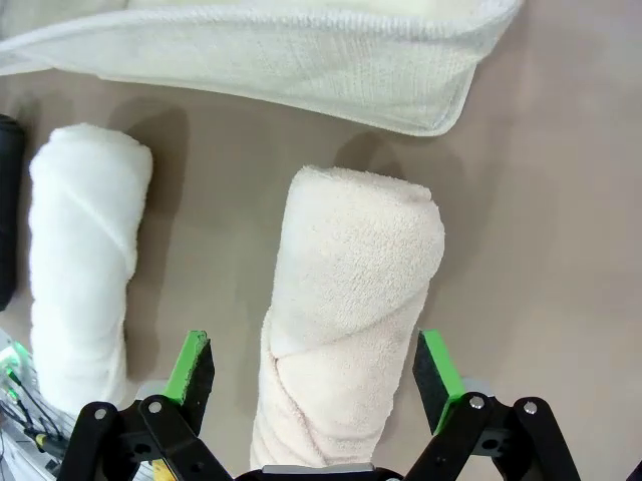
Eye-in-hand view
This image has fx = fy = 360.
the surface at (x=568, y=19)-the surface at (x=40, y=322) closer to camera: surface at (x=568, y=19)
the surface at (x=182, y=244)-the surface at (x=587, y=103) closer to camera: surface at (x=587, y=103)
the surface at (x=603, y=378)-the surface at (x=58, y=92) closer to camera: surface at (x=603, y=378)
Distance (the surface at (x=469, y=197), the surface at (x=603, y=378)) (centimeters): 17.2
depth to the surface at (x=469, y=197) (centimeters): 19.6
